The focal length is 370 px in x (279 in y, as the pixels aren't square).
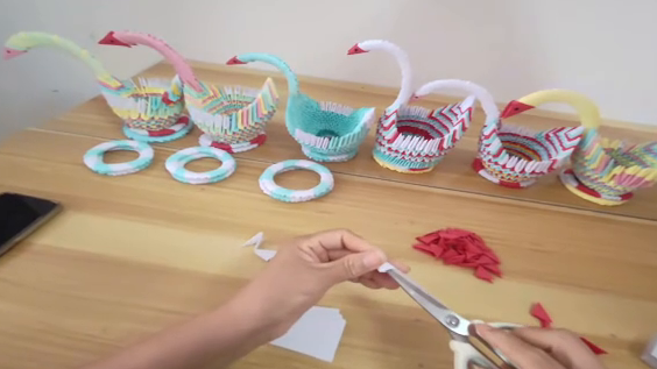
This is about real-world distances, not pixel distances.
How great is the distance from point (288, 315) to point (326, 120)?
0.390m

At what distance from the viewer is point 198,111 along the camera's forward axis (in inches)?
20.04

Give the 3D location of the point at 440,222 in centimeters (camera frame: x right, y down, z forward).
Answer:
(14.6, 6.2, 47.7)

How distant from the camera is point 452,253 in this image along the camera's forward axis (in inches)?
16.63

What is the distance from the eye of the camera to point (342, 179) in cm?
54.8

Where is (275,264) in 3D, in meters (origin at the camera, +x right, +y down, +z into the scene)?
(-0.039, 0.078, 0.288)

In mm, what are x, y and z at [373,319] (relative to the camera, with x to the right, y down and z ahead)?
(43, 162, 355)

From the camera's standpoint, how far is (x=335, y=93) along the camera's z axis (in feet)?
2.704

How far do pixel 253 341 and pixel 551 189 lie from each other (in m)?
0.545

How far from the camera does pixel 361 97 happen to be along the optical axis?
83.0 cm

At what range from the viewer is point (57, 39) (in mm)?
472

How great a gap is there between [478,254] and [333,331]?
0.641 ft

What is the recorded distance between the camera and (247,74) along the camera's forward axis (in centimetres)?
56.8

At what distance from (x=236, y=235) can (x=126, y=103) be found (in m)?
0.292

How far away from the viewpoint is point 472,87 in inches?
17.78

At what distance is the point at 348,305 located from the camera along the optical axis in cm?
36.2
